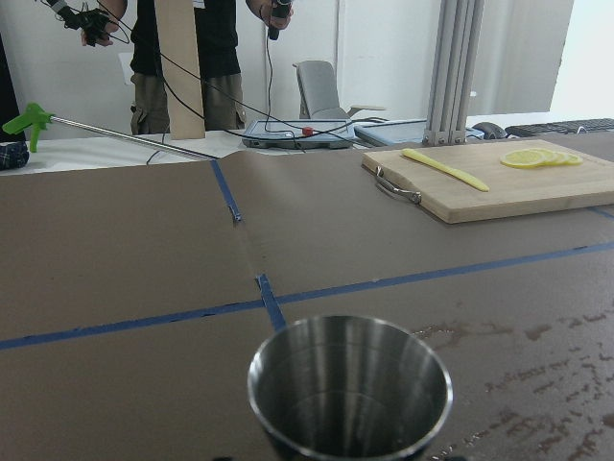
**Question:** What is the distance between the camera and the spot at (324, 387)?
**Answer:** 18.9 cm or so.

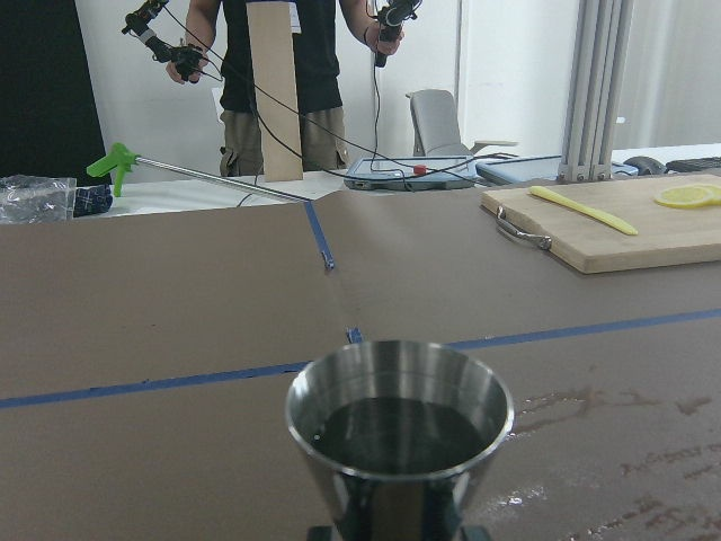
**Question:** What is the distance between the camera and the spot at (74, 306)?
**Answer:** 43.3 cm or so.

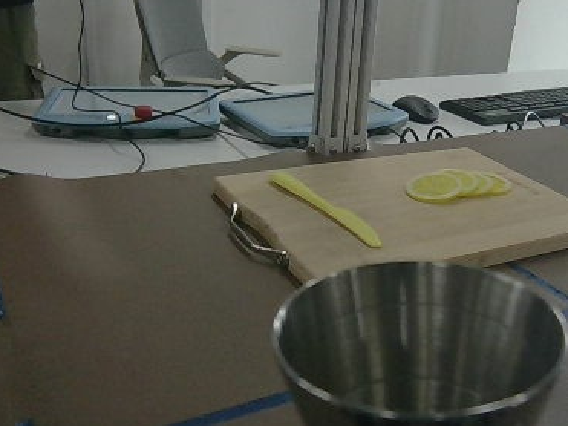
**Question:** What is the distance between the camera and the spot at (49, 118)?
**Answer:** 117.1 cm or so.

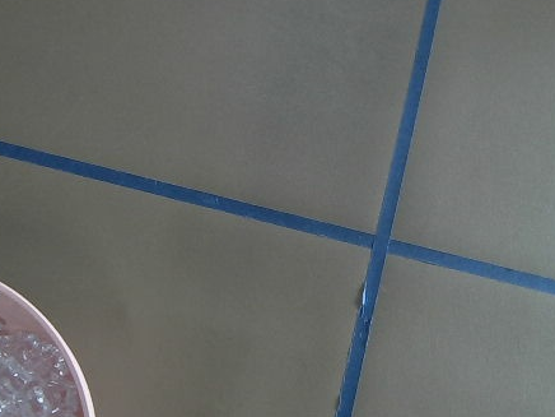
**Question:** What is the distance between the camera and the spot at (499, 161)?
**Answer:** 43.2 cm or so.

